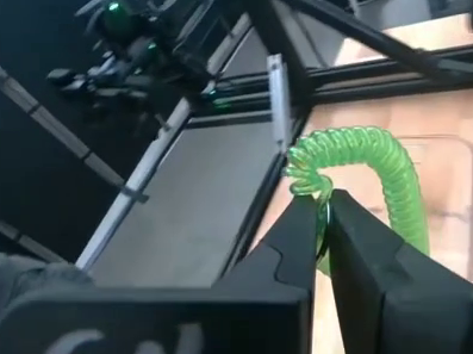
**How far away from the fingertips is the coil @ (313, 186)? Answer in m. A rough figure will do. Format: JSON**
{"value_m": 0.01}

